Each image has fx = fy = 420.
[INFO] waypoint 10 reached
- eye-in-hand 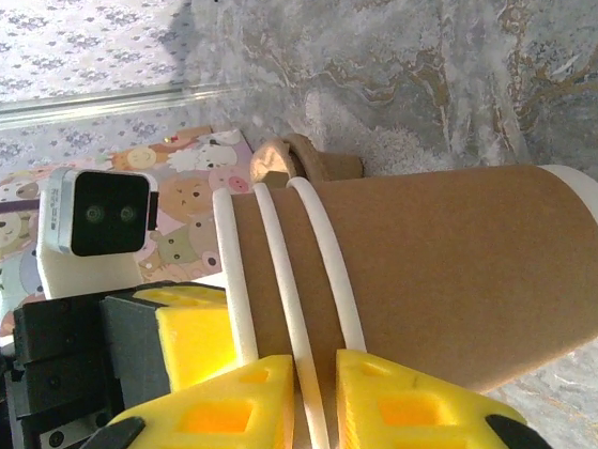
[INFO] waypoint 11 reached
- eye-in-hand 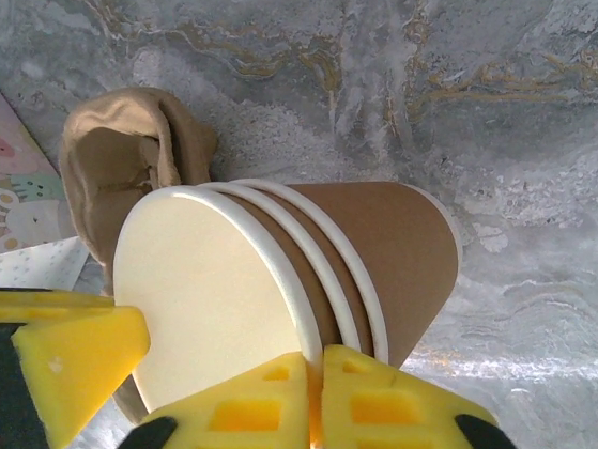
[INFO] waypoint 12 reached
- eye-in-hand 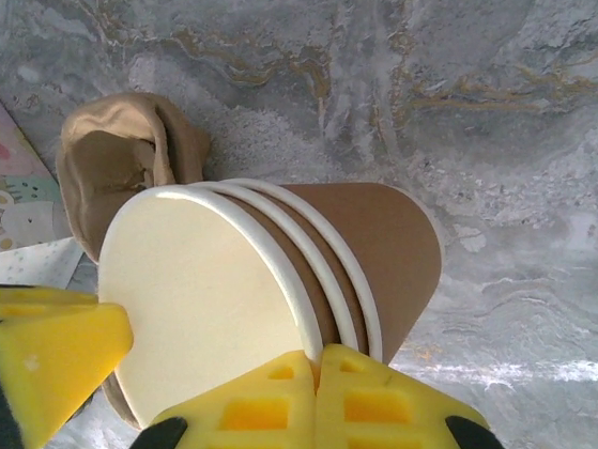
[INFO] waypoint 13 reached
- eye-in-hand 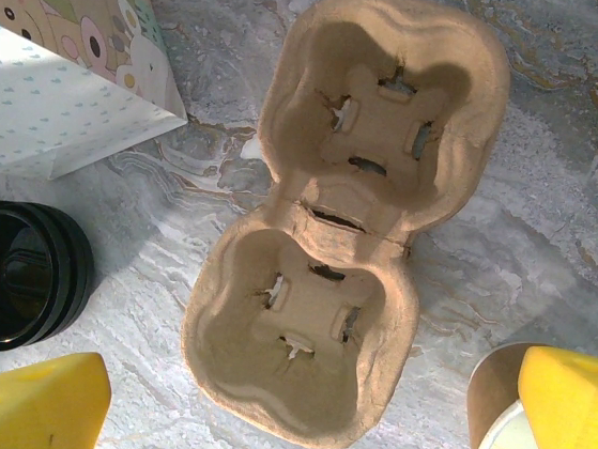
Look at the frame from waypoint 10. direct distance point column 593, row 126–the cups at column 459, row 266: 76 millimeters
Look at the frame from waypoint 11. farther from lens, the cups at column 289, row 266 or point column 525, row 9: Point column 525, row 9
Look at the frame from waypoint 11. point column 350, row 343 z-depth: 94 millimeters
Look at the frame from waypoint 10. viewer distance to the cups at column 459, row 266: 108 millimeters
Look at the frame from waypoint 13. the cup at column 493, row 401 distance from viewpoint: 166 millimeters
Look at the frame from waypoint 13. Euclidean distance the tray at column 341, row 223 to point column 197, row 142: 127 millimeters
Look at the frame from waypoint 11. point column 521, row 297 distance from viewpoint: 190 millimeters
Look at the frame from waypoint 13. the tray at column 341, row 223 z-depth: 192 millimeters
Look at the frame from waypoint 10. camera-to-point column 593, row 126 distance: 134 millimeters
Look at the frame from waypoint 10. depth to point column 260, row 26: 388 millimeters
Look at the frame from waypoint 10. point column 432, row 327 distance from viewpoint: 101 millimeters
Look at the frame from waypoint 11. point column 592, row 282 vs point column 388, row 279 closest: Point column 388, row 279
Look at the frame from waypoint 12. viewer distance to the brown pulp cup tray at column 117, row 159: 285 millimeters
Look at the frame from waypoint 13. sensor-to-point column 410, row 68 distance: 208 millimeters
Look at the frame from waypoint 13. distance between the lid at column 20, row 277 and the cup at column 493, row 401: 288 millimeters
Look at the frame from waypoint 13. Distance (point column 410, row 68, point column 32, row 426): 204 millimeters
